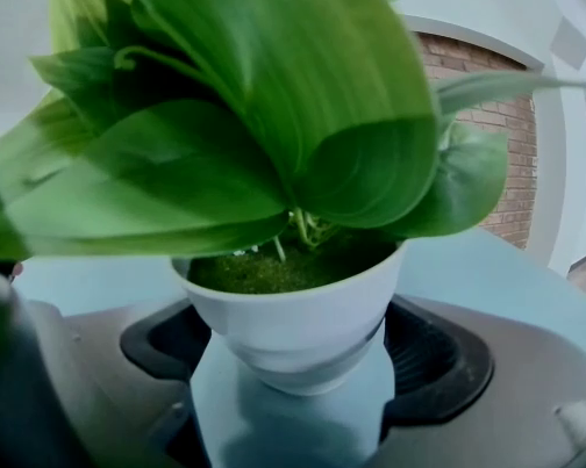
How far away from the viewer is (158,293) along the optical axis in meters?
0.18

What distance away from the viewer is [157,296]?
7.04 inches

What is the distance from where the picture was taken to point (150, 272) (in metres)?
0.23

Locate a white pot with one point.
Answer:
(299, 323)

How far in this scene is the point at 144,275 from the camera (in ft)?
0.72

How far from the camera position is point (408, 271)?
6.96 inches

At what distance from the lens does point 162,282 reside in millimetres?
207

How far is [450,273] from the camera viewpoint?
15.4 centimetres

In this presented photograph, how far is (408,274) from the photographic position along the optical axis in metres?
0.17
